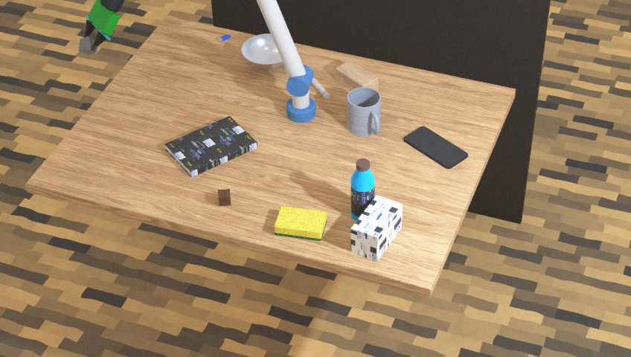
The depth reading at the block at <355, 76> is 3.05 m.
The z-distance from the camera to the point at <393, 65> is 3.15 m.
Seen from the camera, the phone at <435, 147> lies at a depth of 2.89 m.
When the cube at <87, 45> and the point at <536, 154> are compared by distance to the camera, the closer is the cube at <87, 45>.
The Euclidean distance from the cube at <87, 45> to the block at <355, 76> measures 0.68 m.
